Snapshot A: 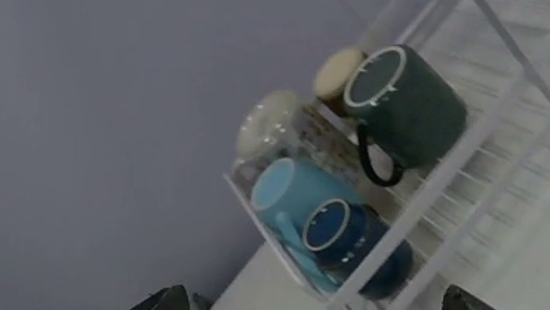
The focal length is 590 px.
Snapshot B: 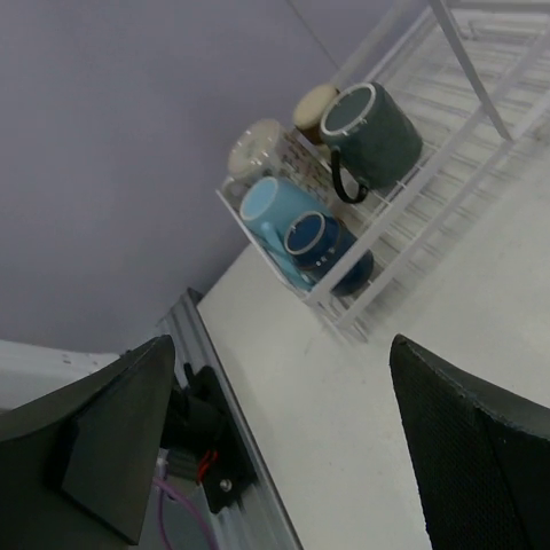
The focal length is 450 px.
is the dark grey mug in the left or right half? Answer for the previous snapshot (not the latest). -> right
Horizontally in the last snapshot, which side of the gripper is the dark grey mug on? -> right
